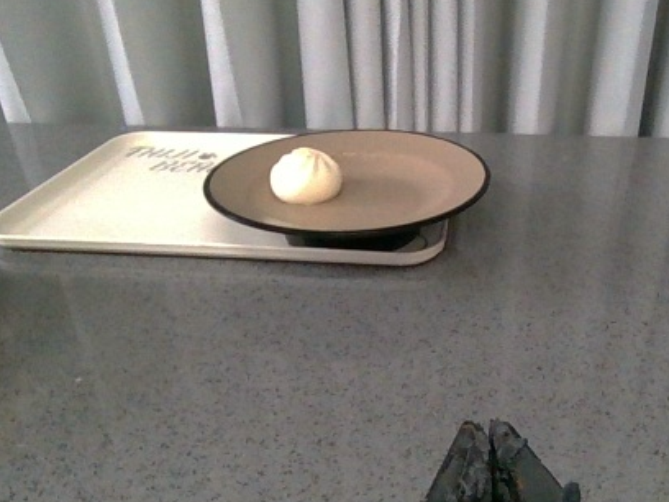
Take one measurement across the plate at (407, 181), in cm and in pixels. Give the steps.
Physical span: about 21.5 cm
Opposite edges: (205, 191), (488, 178)
Span in pixels = sqrt((488 - 205)^2 + (191 - 178)^2) = 283 px
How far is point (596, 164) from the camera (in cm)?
68.0
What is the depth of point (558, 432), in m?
0.338
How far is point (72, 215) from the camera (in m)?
0.562
